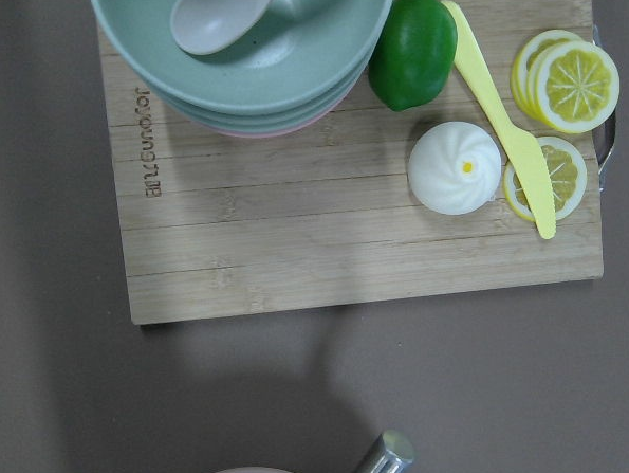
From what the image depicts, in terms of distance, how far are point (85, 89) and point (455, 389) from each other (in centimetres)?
33.4

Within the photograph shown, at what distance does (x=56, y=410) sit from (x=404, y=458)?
253mm

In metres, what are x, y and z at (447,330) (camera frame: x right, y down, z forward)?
(0.097, 0.069, 0.356)

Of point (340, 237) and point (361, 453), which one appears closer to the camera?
point (340, 237)

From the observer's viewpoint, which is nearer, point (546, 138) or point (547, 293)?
point (546, 138)

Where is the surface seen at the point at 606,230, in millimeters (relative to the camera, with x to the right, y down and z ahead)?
(215, -5, 357)

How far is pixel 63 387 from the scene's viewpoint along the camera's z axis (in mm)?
342

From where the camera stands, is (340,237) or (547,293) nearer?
(340,237)

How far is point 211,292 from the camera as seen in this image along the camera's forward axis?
328 millimetres

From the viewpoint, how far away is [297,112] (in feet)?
0.748

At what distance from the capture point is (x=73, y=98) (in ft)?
1.072

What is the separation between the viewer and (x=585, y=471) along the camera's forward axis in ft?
1.222

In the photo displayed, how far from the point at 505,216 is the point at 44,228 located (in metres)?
0.315

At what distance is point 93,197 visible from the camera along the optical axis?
33.3cm

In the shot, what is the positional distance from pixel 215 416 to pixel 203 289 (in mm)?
96

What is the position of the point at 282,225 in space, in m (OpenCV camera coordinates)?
(-0.021, -0.007, 0.328)

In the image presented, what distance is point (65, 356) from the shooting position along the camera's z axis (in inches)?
13.41

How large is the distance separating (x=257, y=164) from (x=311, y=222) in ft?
0.172

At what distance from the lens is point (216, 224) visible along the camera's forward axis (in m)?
0.325

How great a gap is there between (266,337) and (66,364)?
14.0 cm

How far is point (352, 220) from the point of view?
0.330m
